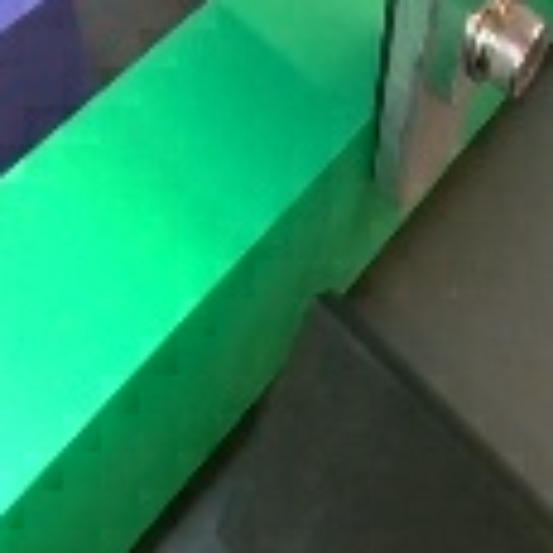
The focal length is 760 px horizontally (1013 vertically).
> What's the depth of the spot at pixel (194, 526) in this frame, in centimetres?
14.7 centimetres
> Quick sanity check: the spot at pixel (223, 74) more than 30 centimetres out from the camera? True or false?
false
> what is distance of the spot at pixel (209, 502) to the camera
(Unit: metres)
0.149 metres
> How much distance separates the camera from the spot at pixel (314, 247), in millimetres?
150 millimetres
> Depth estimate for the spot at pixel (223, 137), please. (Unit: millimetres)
142 millimetres
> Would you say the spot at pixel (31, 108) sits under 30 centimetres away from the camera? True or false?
true
